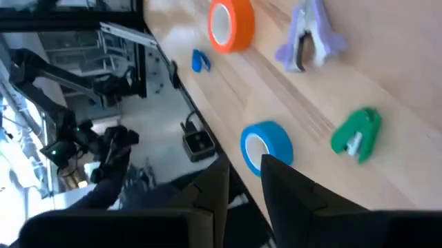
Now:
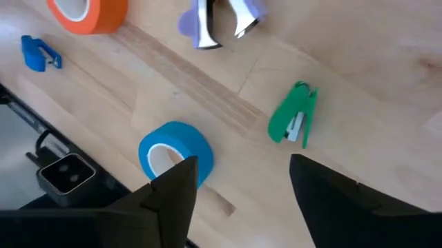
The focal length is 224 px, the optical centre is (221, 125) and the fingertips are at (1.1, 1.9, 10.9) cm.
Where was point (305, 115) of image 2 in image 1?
[363, 136]
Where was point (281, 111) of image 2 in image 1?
[342, 128]
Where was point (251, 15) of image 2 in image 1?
[324, 51]
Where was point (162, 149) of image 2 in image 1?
[257, 140]
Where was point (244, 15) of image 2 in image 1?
[321, 50]
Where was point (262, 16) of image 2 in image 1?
[335, 52]
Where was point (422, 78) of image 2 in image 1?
out of view
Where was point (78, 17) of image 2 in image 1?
[222, 42]
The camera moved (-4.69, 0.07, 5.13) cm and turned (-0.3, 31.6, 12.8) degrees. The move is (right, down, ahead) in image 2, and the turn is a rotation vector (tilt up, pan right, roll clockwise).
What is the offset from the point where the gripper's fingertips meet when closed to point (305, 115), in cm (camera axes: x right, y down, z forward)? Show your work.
Match in image 1: (363, 136)
Lens distortion: small
Without the rotation = (363, 136) rotated by (0.3, -31.6, -12.8) degrees = (224, 119)
Parallax in x = 224 - 305 = -81 px
Pixels from centre = 224 - 221 = 3 px
Depth = (focal length · move right - pixels from centre · move ahead) / parallax = (224 · (-4.69) - 3 · 5.13) / (-81) = (-1050.56 - 15.39) / (-81) = -1065.95 / (-81) = 13.2 cm
Right of the camera = (x - centre x) · depth / focal length = (305 - 221) · 13.2 / 224 = 5.0 cm
Down from the camera = (y - centre y) · depth / focal length = (115 - 125) · 13.2 / 224 = -0.6 cm
From the fingertips = (right, down, depth) - fingertips = (5.0, -0.6, 13.2) - (1.1, 1.9, 10.9) = (3.9, -2.5, 2.3) cm
Between the fingers? no
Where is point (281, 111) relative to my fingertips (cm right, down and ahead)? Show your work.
Match in image 1: (342, 128)
Lens distortion: small
Without the rotation = (342, 128) rotated by (0.3, -31.6, -12.8) degrees = (207, 116)
Parallax in x = 207 - 281 = -74 px
Pixels from centre = 207 - 221 = -14 px
Depth = (focal length · move right - pixels from centre · move ahead) / parallax = (224 · (-4.69) - (-14) · 5.13) / (-74) = (-1050.56 - (-71.82)) / (-74) = -978.74 / (-74) = 13.2 cm
Right of the camera = (x - centre x) · depth / focal length = (281 - 221) · 13.2 / 224 = 3.5 cm
Down from the camera = (y - centre y) · depth / focal length = (111 - 125) · 13.2 / 224 = -0.8 cm
From the fingertips = (right, down, depth) - fingertips = (3.5, -0.8, 13.2) - (1.1, 1.9, 10.9) = (2.4, -2.7, 2.3) cm
Between the fingers? no
